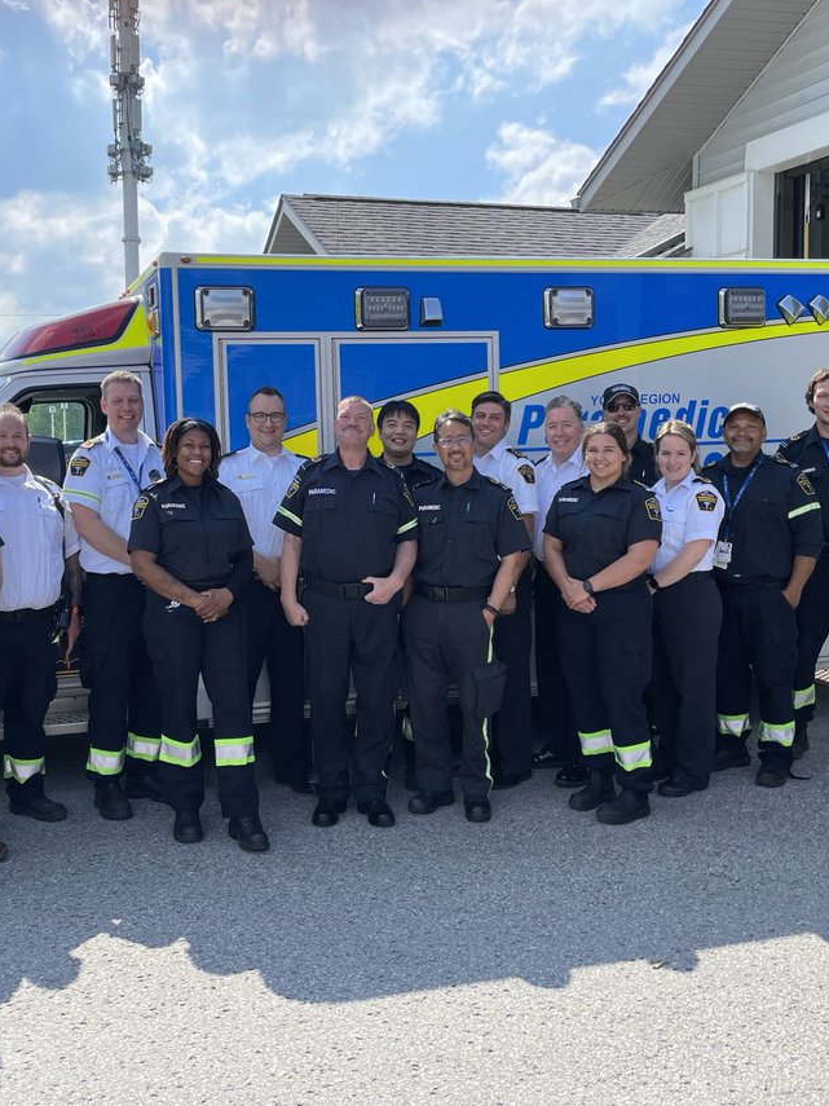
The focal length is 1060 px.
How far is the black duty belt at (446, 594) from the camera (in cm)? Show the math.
Opposite edges: (412, 592), (488, 597)
Physical size: about 31.7 cm
Apparent size = sqrt((488 - 412)^2 + (597 - 592)^2) = 76 px
Depth = focal length * physical size / apparent size = 1060 * 31.7 / 76 = 442.1 cm
